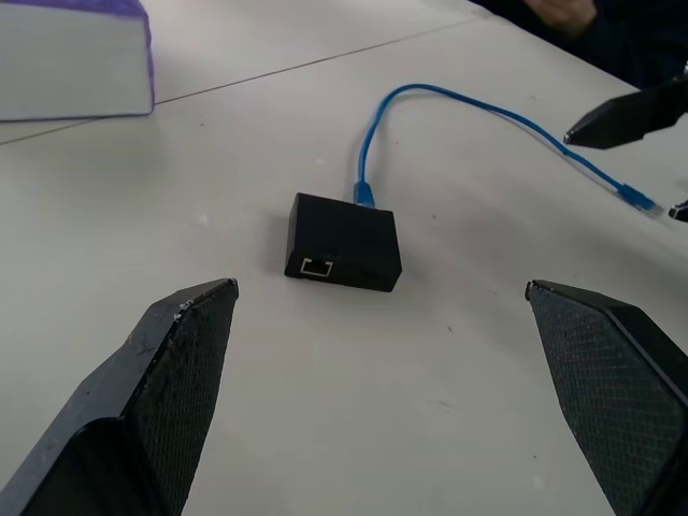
**Question:** How far away from the viewer does pixel 661,460 sit?
**Answer:** roughly 5.8 centimeters

**Question:** Camera-to-pixel 162,459 range?
**Answer:** roughly 6.3 centimeters

**Question:** Measure pixel 363,191 to pixel 651,226, straight line.
**Answer:** roughly 24.1 centimeters

**Question:** Could you tell me how far apart pixel 162,459 and pixel 654,109 really are?
**Answer:** roughly 27.2 centimeters

